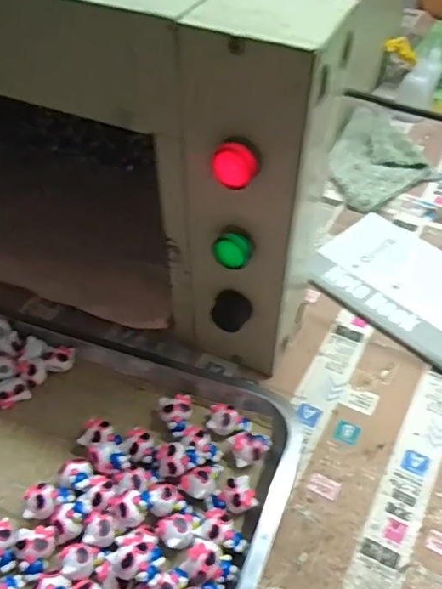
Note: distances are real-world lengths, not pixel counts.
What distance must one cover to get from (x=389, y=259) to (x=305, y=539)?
0.32 metres

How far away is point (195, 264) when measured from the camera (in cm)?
42.0

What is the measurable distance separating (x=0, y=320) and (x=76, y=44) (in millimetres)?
250

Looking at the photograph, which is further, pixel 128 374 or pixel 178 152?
pixel 128 374

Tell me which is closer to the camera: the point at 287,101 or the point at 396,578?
the point at 287,101

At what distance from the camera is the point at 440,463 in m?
0.41

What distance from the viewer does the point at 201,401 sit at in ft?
1.45

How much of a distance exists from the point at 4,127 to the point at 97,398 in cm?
42.0

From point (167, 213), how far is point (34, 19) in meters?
0.14

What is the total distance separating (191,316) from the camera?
461 millimetres

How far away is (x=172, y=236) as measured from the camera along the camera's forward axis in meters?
0.41

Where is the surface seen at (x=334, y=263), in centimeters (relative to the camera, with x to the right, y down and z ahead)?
(12.0, -3.0, 56.2)

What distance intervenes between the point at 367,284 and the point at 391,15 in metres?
0.47

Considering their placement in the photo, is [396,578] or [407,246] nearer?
[396,578]

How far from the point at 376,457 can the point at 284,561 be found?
116mm

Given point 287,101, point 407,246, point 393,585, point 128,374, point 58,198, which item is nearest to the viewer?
point 287,101

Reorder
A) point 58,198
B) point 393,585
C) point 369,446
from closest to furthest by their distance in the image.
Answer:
1. point 393,585
2. point 369,446
3. point 58,198

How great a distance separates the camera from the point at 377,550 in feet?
1.20

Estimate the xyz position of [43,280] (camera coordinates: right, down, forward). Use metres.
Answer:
(-0.183, -0.012, 0.553)

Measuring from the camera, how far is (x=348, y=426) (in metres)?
0.43

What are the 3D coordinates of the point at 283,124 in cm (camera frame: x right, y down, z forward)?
(3.6, -9.4, 31.2)

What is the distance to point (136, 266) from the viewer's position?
0.61 meters

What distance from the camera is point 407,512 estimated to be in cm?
38.4
